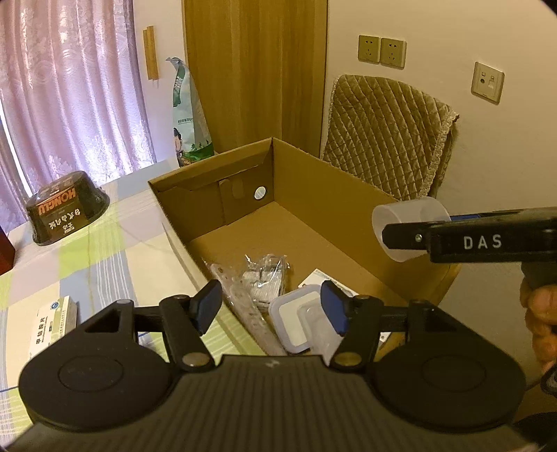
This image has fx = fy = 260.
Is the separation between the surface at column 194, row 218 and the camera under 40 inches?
yep
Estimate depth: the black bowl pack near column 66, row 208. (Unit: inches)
15.8 inches
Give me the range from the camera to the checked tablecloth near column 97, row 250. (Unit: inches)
15.4 inches
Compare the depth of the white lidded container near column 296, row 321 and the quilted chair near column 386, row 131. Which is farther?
the quilted chair
